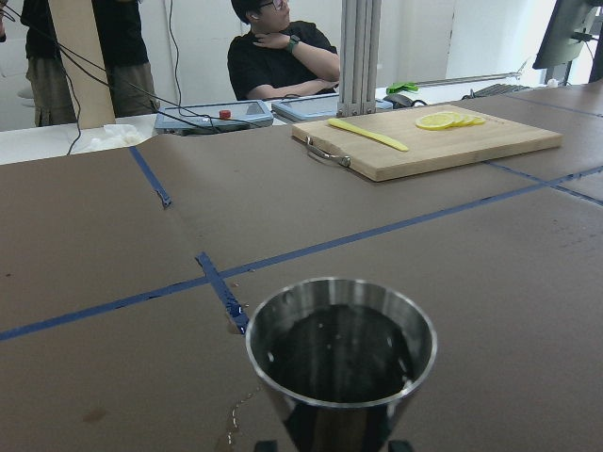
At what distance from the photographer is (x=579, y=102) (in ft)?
2.998

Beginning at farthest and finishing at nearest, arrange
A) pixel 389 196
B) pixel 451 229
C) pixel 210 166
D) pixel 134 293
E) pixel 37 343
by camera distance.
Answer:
1. pixel 210 166
2. pixel 389 196
3. pixel 451 229
4. pixel 134 293
5. pixel 37 343

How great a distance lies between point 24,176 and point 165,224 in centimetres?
25.8

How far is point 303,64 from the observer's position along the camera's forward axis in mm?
1818

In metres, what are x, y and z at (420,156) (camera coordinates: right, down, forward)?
(0.148, -0.090, 0.548)

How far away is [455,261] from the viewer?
0.363 meters

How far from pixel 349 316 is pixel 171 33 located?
2.512m

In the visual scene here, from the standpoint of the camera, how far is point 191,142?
0.673 metres

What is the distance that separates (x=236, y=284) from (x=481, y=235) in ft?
0.750

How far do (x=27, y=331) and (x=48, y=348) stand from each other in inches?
1.06

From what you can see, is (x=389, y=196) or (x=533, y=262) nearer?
(x=533, y=262)

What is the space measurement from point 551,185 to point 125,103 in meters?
1.389

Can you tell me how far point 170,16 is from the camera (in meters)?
2.310

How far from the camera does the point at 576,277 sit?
340 millimetres

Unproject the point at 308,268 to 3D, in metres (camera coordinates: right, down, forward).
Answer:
(0.005, 0.033, 0.356)

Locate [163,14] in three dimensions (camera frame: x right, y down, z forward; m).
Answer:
(-0.725, -1.123, 2.292)

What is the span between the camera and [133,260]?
14.60 inches

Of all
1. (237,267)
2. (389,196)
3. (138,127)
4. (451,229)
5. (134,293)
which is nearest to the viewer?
(134,293)

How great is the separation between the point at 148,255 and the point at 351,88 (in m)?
0.517

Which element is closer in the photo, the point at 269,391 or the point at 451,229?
the point at 269,391

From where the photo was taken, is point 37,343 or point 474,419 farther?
point 37,343

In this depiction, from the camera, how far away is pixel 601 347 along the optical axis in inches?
10.67

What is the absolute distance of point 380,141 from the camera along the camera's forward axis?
23.73 inches
